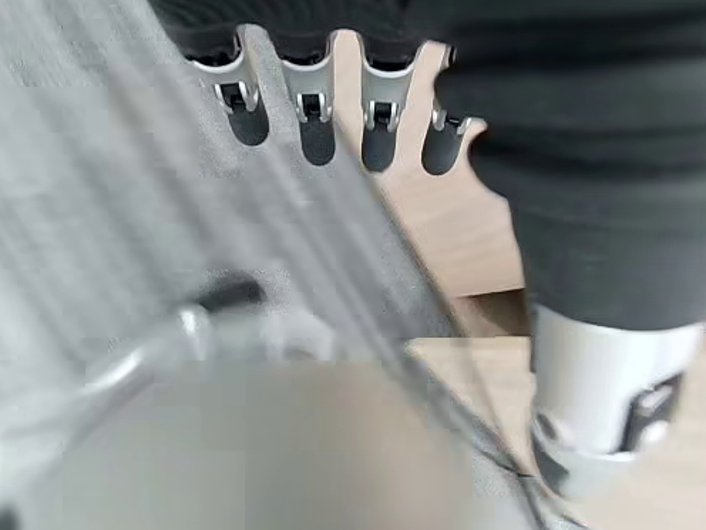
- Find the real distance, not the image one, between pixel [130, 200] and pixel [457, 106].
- Around 59.7 cm
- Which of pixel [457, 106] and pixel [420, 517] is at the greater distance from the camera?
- Pixel [420, 517]
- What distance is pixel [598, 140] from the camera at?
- Around 5.0 cm
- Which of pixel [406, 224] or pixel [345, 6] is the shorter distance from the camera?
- Pixel [345, 6]
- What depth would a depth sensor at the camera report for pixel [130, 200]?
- Around 57.4 cm
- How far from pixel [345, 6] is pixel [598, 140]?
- Around 4.1 cm
